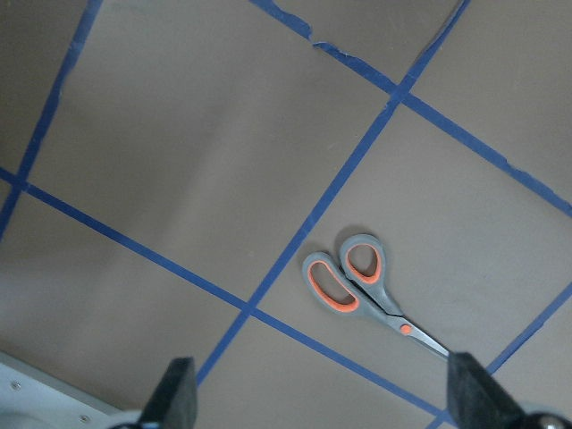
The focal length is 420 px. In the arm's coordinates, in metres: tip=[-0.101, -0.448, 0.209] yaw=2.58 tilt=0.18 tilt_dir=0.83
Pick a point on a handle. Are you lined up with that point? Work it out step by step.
Handle: at (372, 283)
Where the gripper would land: (310, 212)
Offset right in the picture: about 0.055 m
Offset up in the picture: about -0.066 m
Picture right, in the arm's axes = (cos(yaw), sin(yaw)) = (cos(2.58), sin(2.58)) = (-0.846, 0.533)
Picture up, in the arm's axes = (-sin(yaw), cos(yaw)) = (-0.533, -0.846)
Move = offset right * picture right + offset up * picture up = 0.055 * (-0.846, 0.533) + (-0.066) * (-0.533, -0.846) = (-0.011, 0.085) m
Target = tip + move = (-0.101, -0.448) + (-0.011, 0.085) = (-0.112, -0.363) m
Distance to move = sqrt((-0.011)^2 + 0.085^2) = 0.086 m
Lined up (within 0.02 m)? 0.086 >= 0.02, so no
